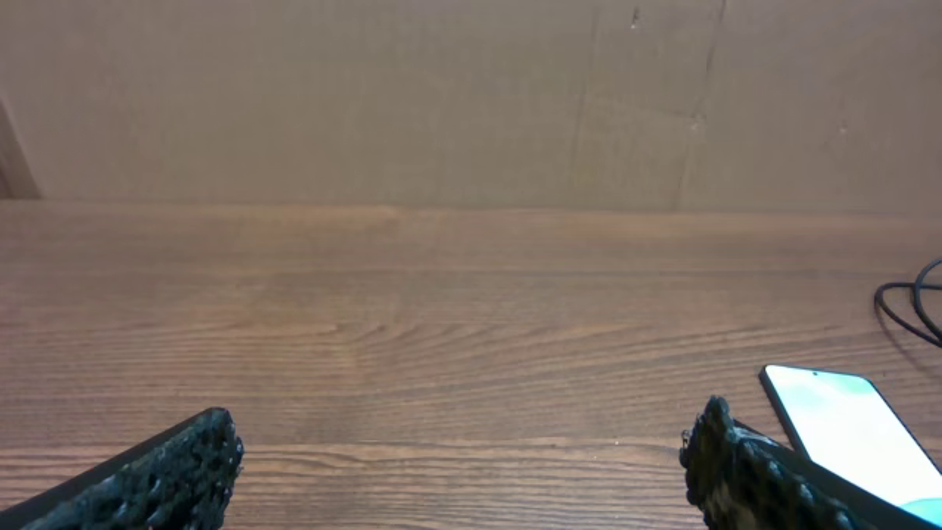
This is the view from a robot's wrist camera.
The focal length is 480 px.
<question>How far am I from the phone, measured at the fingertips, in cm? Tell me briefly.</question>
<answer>Measured at the fingertips, my distance to the phone is 33.4 cm.</answer>
